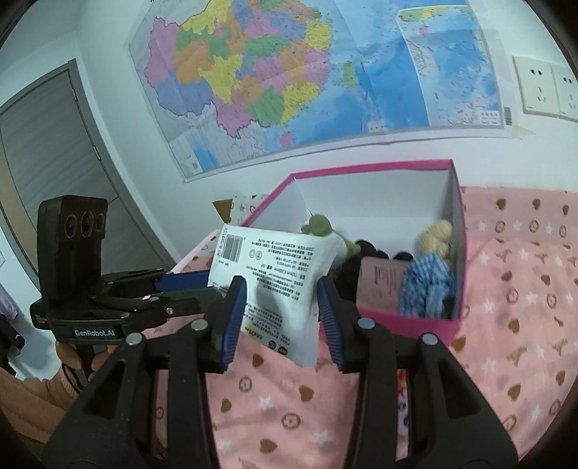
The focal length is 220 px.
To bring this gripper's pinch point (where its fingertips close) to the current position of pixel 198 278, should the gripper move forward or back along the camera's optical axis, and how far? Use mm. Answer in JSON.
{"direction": "forward", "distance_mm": 25}

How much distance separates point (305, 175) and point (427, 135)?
0.737ft

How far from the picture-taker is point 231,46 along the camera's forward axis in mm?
326

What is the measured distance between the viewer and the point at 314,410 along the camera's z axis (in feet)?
0.536

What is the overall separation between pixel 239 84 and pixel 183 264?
1.436 feet

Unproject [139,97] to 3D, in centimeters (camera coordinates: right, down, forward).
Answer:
(-51.5, -47.8, 58.0)

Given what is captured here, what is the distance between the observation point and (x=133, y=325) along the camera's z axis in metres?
0.108

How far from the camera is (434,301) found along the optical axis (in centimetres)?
15.2

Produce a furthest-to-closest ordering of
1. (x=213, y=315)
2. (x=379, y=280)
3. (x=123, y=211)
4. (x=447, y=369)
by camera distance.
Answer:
(x=123, y=211) → (x=379, y=280) → (x=213, y=315) → (x=447, y=369)

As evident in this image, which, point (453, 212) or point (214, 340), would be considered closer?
point (214, 340)

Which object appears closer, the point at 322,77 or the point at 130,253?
the point at 322,77

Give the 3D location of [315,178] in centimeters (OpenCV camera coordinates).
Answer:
(5.9, -8.9, 38.3)

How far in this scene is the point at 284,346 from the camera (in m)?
0.118

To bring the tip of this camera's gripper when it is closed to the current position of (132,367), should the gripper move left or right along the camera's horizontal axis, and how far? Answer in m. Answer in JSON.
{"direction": "left", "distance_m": 0.051}

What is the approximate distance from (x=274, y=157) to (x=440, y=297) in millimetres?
405

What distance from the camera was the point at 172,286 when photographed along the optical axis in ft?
0.473

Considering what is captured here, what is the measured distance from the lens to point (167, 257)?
1.289 m

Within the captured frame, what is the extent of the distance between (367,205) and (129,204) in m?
1.279

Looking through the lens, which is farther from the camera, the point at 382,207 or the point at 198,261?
the point at 198,261

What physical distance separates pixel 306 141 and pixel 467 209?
309 millimetres

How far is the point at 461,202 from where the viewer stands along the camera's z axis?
17.0 cm

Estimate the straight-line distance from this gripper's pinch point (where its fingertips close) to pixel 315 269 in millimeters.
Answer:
25

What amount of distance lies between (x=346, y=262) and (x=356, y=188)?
0.477ft

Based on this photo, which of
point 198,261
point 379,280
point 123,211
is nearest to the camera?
point 379,280

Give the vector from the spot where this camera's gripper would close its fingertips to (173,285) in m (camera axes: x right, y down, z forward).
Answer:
(-0.080, 0.004, 0.016)

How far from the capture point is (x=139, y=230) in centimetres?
115.7

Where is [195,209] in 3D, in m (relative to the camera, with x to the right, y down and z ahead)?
(-0.331, -0.078, 0.807)
